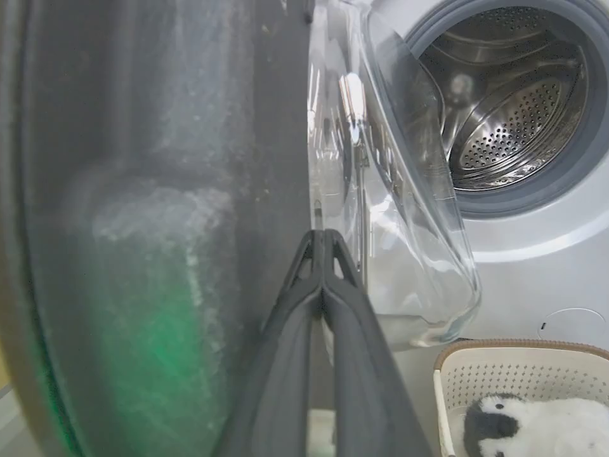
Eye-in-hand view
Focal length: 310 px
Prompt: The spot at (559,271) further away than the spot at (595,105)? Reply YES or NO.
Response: YES.

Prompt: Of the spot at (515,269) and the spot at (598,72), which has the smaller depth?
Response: Looking at the spot at (515,269) and the spot at (598,72), what sits nearer the lens is the spot at (598,72).

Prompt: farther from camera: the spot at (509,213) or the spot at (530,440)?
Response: Depth comparison of the spot at (509,213) and the spot at (530,440): the farther is the spot at (509,213).

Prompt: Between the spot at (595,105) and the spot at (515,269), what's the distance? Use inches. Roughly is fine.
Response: The 3D distance between the spot at (595,105) and the spot at (515,269) comes to 11 inches.

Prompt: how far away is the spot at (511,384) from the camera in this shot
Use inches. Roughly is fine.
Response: The spot at (511,384) lies at roughly 20 inches from the camera.

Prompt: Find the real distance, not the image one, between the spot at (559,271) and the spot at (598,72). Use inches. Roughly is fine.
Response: The straight-line distance between the spot at (559,271) and the spot at (598,72) is 12 inches.

